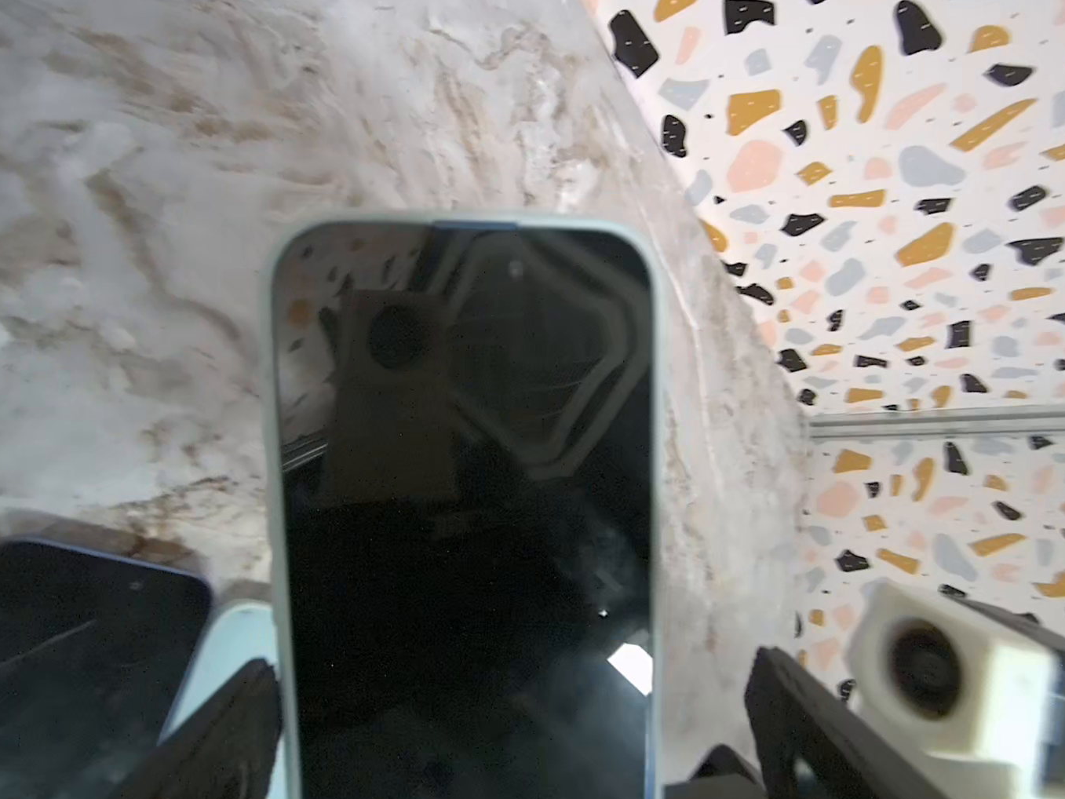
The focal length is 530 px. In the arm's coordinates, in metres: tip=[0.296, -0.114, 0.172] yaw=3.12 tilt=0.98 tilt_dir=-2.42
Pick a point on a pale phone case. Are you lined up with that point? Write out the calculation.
Pale phone case: pixel (276, 464)
Going straight down, the gripper lands at: (501, 692)
Error right in the image ≈ -0.035 m
Error up in the image ≈ 0.038 m
Image right, in the arm's axes = (cos(yaw), sin(yaw)) = (cos(3.12), sin(3.12)) = (-1.000, 0.022)
Image up, in the arm's axes = (-sin(yaw), cos(yaw)) = (-0.022, -1.000)
Move = error right × image right + error up × image up = -0.035 × (-1.000, 0.022) + 0.038 × (-0.022, -1.000) = (0.034, -0.039) m
Target = tip + move = (0.296, -0.114) + (0.034, -0.039) = (0.330, -0.153) m
Distance to move = √(0.034² + (-0.039)²) = 0.052 m
Lined up (within 0.02 m)? 0.052 ≥ 0.02, so no
